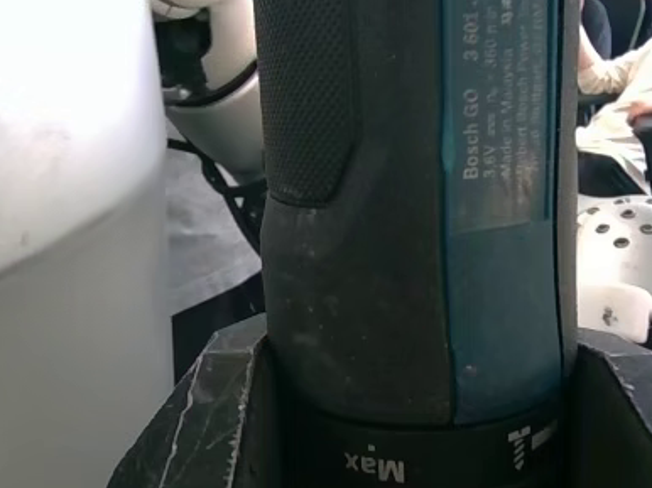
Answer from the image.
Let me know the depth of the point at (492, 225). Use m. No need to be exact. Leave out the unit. 0.07
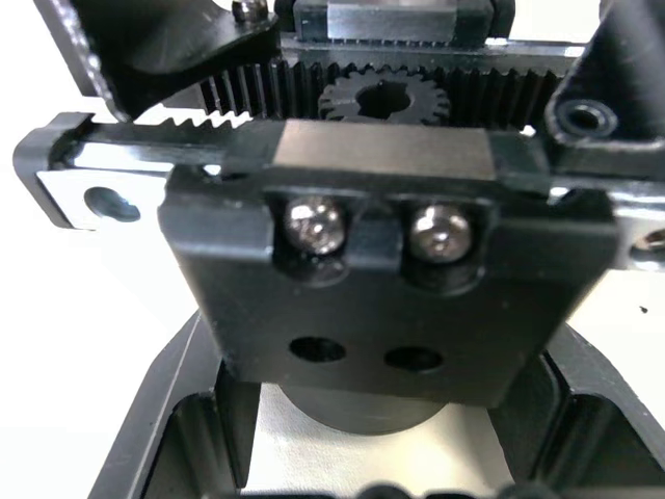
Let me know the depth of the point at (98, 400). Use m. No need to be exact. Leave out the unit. 0.09
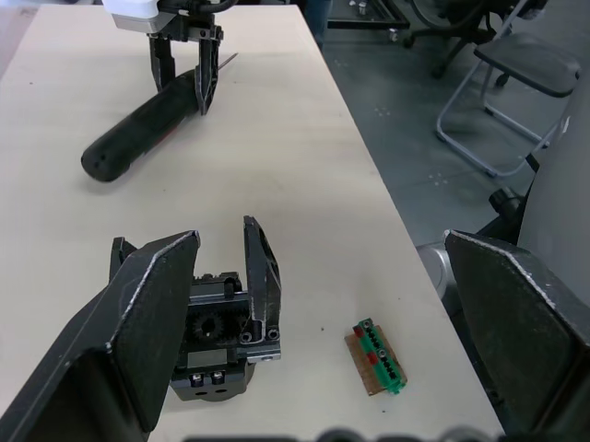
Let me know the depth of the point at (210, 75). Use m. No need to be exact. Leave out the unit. 0.36
